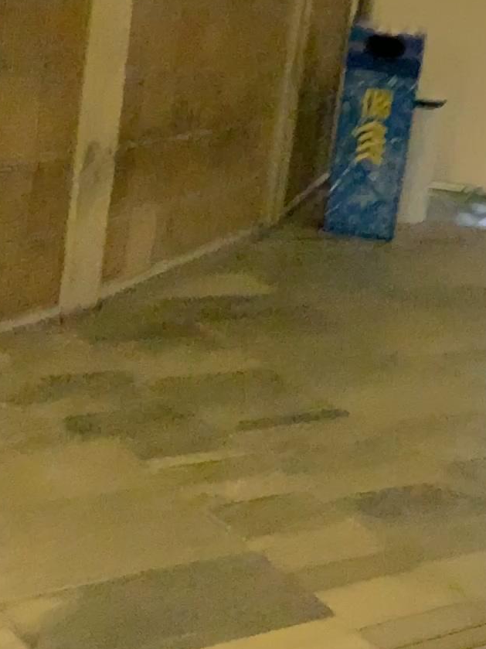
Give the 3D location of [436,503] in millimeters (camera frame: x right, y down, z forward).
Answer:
(470, 431, 3025)

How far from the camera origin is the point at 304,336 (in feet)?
13.9

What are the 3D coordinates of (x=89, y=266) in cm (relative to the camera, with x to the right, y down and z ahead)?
(-51, -20, 412)

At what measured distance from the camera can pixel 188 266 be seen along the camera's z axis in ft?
15.9

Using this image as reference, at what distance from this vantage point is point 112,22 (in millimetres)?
3839

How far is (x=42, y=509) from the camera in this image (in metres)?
2.73

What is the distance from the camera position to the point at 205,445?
321 cm

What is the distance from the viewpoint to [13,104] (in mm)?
3542

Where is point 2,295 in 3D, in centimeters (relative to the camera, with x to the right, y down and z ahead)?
(-73, -9, 376)

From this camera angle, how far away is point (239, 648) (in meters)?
2.27

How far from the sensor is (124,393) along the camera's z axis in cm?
349

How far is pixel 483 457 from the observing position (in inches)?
133
